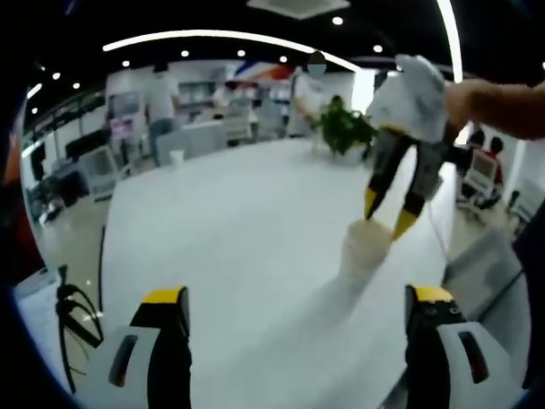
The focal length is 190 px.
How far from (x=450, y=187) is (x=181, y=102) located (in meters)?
5.216

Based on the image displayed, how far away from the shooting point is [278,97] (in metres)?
5.267

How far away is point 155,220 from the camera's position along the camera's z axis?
48.7 centimetres

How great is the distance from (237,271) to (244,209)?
8.79 inches

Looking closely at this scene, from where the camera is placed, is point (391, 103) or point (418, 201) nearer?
point (391, 103)

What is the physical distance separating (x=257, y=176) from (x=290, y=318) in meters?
0.575

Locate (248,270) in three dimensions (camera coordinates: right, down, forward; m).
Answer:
(-0.046, 0.123, 0.342)

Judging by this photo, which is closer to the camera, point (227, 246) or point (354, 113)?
point (227, 246)

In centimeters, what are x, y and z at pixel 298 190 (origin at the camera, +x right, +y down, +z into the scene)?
(8.8, -4.6, 63.2)

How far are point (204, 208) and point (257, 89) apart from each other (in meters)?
5.505

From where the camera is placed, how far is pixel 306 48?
335.3 cm

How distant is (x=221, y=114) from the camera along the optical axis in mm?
3383

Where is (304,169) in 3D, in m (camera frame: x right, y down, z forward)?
(0.137, -0.150, 0.811)

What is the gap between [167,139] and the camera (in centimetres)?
94.0

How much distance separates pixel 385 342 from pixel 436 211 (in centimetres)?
55.5

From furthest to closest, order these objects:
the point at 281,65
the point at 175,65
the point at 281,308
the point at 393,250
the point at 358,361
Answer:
the point at 281,65
the point at 175,65
the point at 393,250
the point at 281,308
the point at 358,361

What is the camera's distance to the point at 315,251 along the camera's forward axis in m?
0.383

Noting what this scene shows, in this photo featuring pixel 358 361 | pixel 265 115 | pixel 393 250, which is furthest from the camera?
pixel 265 115

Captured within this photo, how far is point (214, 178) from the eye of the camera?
0.732m

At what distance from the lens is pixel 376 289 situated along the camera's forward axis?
0.930ft

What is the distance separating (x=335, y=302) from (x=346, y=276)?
0.169 feet

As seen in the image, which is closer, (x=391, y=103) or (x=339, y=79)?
(x=391, y=103)

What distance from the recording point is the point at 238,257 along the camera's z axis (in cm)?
37.2
